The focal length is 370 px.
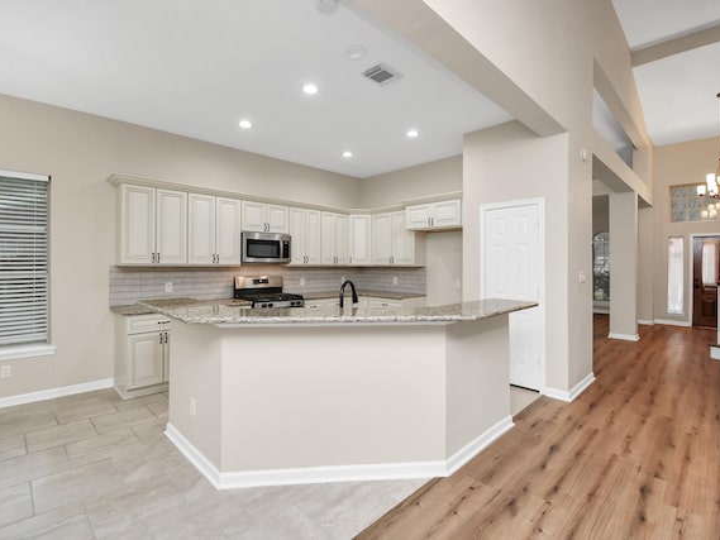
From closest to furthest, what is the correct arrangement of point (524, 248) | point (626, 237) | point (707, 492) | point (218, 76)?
point (707, 492) < point (218, 76) < point (524, 248) < point (626, 237)

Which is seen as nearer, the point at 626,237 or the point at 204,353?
the point at 204,353

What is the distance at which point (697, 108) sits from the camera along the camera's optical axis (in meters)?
6.15

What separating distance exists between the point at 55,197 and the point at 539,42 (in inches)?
188

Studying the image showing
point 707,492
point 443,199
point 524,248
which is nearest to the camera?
point 707,492

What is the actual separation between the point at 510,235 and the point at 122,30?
3873 mm

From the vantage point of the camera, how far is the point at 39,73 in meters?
3.20

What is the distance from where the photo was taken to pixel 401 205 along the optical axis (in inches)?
228

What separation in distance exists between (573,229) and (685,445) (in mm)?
1994

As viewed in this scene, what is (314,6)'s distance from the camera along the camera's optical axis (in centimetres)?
240

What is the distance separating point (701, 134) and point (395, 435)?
8.96m

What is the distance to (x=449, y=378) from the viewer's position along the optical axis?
234 centimetres

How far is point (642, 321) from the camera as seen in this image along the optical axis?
7943mm

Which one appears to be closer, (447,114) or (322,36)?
(322,36)

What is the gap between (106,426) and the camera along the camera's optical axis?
3101mm

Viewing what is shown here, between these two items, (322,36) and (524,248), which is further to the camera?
(524,248)

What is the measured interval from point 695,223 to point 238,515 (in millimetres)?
9594

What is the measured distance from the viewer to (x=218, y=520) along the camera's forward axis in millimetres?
1932

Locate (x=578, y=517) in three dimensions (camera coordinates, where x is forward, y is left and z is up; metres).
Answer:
(1.97, -1.17, -1.33)

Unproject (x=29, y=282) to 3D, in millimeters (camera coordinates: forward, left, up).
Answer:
(3779, 3380, -131)

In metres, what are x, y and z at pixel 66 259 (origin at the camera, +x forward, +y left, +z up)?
(3.88, 3.09, 0.10)

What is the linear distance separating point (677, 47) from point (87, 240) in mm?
7832

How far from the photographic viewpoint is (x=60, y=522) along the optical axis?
6.33ft
